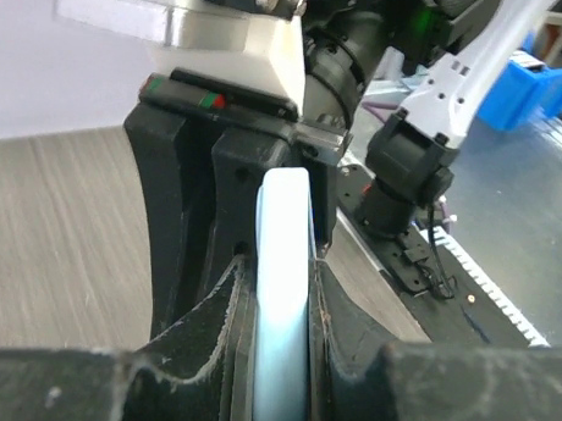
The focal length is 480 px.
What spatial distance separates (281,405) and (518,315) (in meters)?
0.509

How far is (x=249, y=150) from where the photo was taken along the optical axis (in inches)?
5.96

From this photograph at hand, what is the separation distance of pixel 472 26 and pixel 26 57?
483 mm

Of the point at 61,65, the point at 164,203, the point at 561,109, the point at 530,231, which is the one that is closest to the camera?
the point at 164,203

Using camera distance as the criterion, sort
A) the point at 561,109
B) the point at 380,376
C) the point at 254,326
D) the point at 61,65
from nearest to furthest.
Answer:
the point at 380,376, the point at 254,326, the point at 61,65, the point at 561,109

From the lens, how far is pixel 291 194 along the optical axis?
0.399ft

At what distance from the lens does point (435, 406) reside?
32 mm

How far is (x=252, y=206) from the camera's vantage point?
6.35 inches

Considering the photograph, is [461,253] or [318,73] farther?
[461,253]

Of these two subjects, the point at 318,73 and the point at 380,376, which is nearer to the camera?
the point at 380,376

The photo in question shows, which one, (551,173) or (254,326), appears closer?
(254,326)

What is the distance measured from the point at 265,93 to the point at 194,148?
1.25 inches

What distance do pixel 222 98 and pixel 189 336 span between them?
102 mm

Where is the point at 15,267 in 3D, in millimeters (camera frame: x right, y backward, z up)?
(-241, -435, -52)

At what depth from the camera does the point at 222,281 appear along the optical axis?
119 millimetres

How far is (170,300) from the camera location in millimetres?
192

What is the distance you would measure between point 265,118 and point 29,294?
1.154 ft

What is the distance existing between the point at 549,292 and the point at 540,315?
4.6 centimetres

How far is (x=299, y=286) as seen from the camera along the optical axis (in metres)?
0.109

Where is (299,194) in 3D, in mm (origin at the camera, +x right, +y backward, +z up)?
(5, -122, 4)

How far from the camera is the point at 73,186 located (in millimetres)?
520

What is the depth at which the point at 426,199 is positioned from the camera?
49.1 centimetres

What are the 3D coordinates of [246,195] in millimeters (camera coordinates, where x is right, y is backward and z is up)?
(-11, -159, 5)
